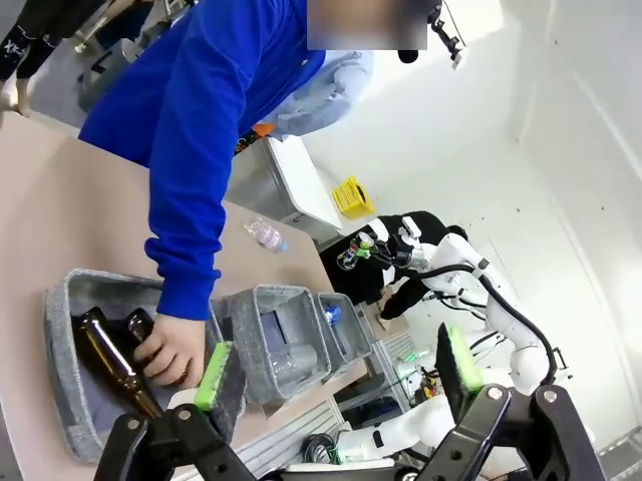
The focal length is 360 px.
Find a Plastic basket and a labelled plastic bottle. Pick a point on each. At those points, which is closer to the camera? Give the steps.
Plastic basket: at (351, 197), depth ≈ 250.2 cm
Labelled plastic bottle: at (259, 229), depth ≈ 101.5 cm
Compare the depths: 101.5 < 250.2
Closer: labelled plastic bottle
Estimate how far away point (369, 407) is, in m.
2.32
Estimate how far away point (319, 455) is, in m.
0.94
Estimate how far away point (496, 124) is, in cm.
320.9
